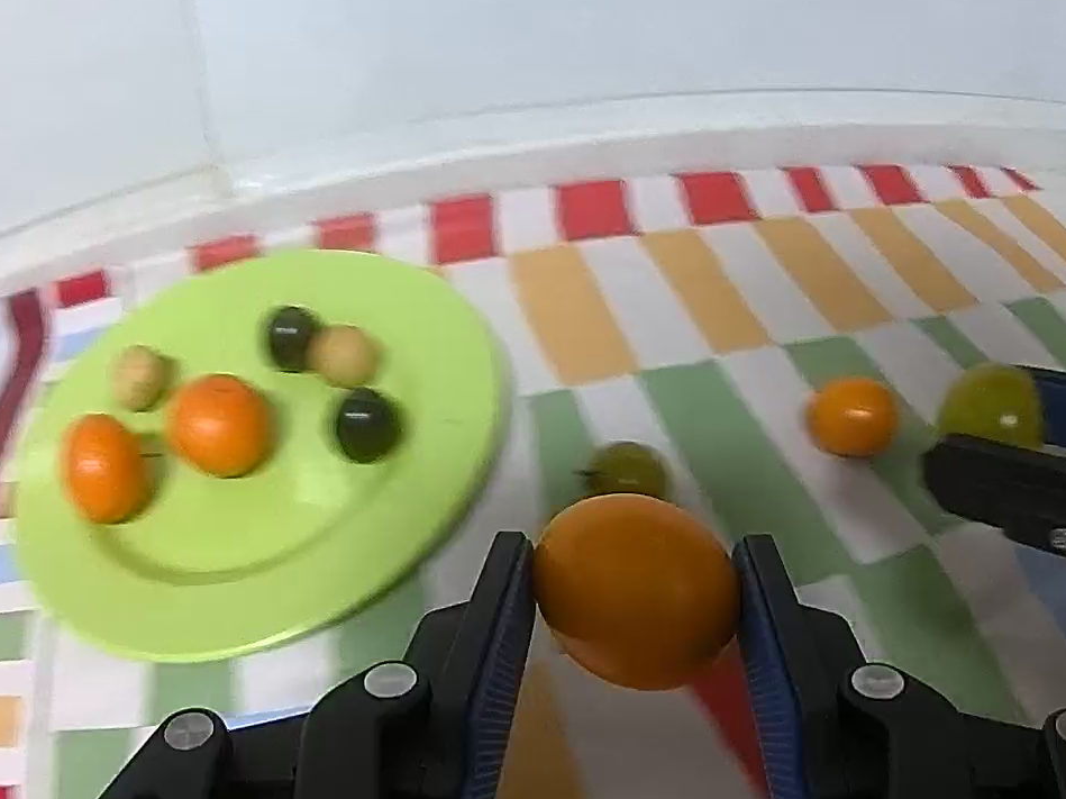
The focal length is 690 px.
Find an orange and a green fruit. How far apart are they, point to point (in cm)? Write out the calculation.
Orange: at (637, 590), depth ≈ 10.8 cm
Green fruit: at (992, 402), depth ≈ 14.3 cm
Offset in the image plane ≈ 8.6 cm
Depth offset = 14.3 - 10.8 = 3.5 cm
Total distance = √(offset in the image plane² + depth offset²) = √(8.6² + 3.5²) = 9.3 cm
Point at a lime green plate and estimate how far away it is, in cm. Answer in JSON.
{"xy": [237, 565], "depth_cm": 20.2}
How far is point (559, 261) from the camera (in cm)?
35.4
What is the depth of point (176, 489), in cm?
22.3
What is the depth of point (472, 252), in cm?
35.6
